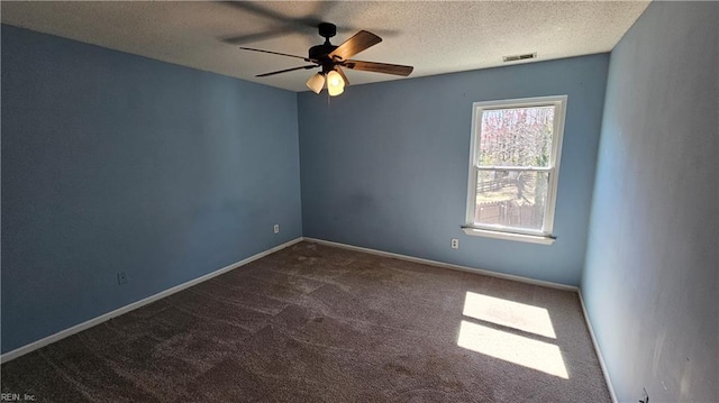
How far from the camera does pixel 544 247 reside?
3.30m

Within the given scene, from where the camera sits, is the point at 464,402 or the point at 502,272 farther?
the point at 502,272

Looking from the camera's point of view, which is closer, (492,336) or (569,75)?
(492,336)

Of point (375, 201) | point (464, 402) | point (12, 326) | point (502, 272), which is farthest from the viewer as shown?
point (375, 201)

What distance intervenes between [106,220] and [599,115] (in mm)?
4679

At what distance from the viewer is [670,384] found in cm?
122

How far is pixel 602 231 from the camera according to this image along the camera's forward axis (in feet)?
8.14

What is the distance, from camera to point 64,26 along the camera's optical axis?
7.05 ft

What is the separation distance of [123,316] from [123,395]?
3.81ft

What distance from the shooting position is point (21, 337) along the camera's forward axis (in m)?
2.28

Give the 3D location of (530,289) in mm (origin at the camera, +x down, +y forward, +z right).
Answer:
(961, 3283, 1880)

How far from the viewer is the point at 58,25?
83.7 inches

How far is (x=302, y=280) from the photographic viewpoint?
3559 mm

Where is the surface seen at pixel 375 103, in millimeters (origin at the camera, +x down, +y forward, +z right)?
(-1317, 4031, 219)

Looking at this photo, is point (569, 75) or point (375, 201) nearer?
point (569, 75)

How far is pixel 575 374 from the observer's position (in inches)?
80.9

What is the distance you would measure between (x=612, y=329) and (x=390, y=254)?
260 centimetres

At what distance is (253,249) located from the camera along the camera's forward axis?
4.23 m

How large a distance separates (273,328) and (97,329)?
1538mm

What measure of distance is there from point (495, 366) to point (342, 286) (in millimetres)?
1722

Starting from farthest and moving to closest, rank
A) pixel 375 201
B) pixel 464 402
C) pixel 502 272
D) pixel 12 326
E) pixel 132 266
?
pixel 375 201, pixel 502 272, pixel 132 266, pixel 12 326, pixel 464 402

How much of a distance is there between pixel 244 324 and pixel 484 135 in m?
3.21

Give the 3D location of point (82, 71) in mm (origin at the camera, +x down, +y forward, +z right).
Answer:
(-1073, 2463, -2279)
